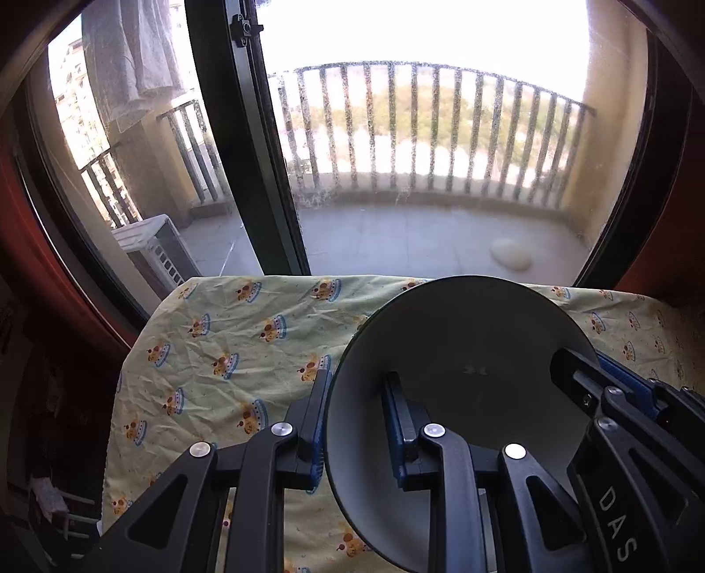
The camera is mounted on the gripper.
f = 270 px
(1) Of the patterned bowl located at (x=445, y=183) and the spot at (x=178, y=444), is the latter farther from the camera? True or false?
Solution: I can't spot any patterned bowl.
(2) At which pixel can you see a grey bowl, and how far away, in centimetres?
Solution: (x=466, y=353), 11.7 centimeters
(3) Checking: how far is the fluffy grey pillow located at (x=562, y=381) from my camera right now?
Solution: I don't see any fluffy grey pillow in this image.
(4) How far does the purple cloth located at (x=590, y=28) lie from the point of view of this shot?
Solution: I don't see any purple cloth in this image.
